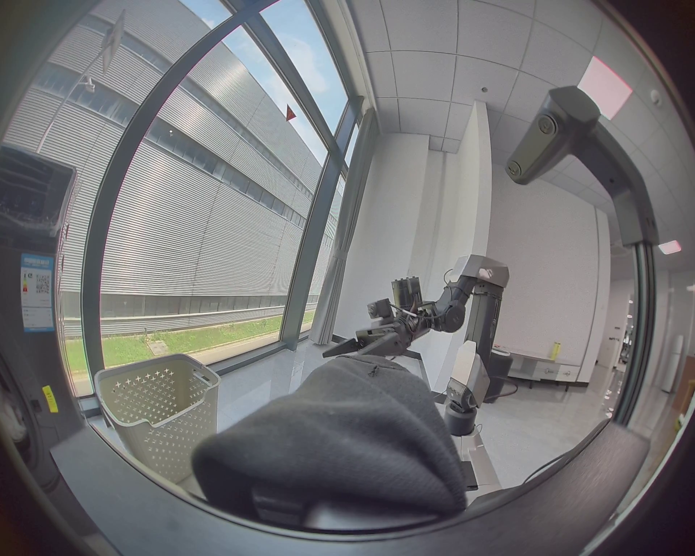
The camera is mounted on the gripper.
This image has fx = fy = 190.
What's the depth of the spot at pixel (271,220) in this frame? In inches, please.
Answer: It's 50.3 inches away.
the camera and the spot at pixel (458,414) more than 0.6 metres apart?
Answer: no
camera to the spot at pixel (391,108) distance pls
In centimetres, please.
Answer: Maybe 187.7 centimetres.
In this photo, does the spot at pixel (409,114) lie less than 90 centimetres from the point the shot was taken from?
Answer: no
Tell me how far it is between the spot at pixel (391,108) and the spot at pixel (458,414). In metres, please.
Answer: 2.927 metres
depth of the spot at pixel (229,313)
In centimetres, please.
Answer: The spot at pixel (229,313) sits about 106.2 centimetres away.
